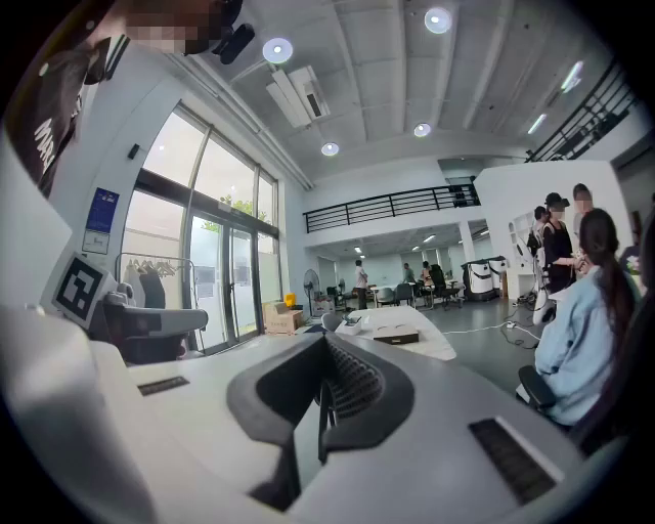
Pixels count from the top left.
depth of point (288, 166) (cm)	423
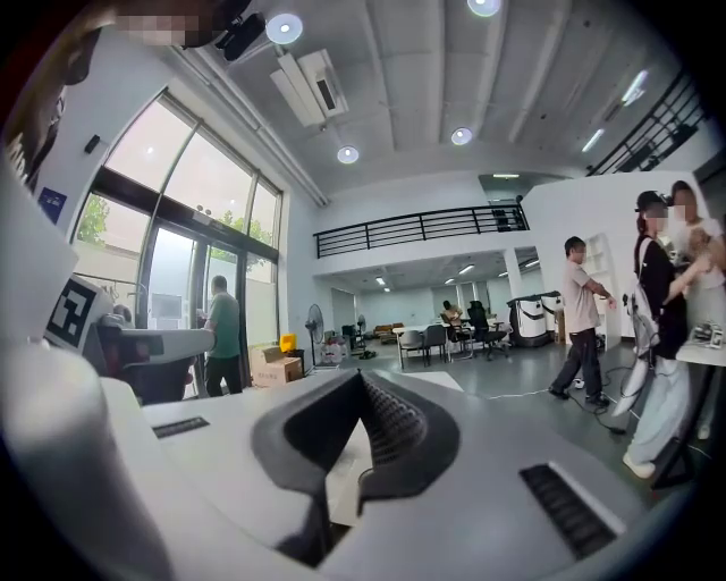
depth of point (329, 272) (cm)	446
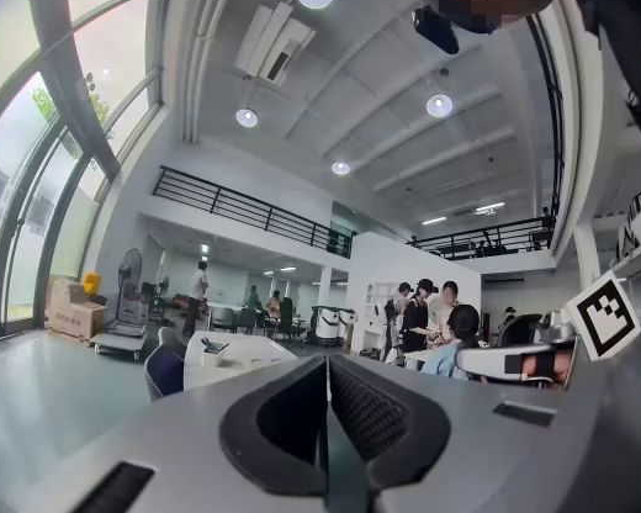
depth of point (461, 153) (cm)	432
